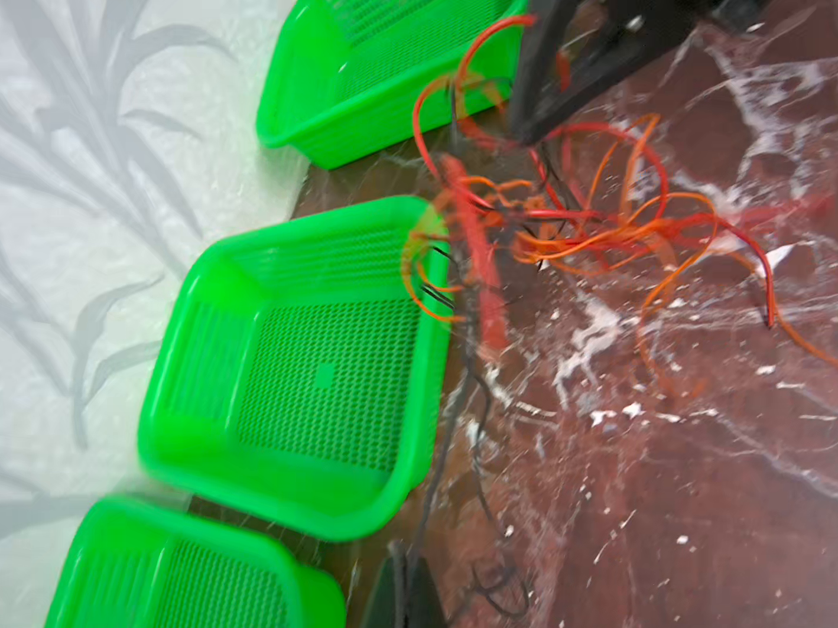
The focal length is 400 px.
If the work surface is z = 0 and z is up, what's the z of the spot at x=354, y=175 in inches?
0.0
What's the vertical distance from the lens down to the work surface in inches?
13.1
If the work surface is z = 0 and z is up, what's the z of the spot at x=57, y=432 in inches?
6.0
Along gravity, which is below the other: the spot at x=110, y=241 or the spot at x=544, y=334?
spot at x=544, y=334
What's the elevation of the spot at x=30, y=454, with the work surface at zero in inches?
6.5
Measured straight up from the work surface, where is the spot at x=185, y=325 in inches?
3.5
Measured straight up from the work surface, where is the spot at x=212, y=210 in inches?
3.4
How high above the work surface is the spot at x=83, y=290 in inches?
7.1
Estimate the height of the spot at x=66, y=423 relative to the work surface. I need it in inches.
5.8
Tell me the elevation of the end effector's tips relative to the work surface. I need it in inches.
9.5
